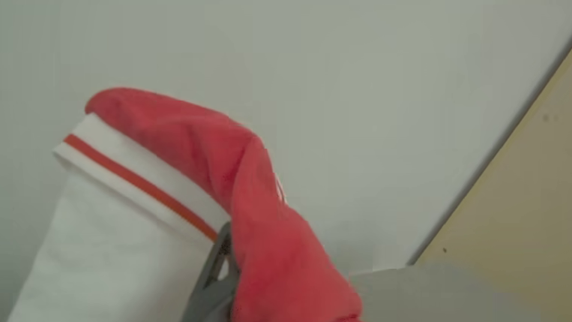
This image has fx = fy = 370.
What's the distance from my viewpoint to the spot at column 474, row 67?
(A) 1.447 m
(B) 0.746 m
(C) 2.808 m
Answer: (B)
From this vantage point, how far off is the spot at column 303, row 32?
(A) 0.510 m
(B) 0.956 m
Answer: (A)
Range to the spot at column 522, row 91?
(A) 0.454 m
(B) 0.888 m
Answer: (B)
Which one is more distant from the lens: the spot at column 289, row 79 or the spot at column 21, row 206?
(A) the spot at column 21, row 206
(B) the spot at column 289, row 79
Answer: (B)
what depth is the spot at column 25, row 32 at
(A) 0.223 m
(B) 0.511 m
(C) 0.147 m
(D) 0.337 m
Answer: (D)
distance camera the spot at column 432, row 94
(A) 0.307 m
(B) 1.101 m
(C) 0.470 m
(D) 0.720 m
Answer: (D)
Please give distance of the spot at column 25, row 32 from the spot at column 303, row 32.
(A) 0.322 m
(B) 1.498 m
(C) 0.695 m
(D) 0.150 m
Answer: (A)
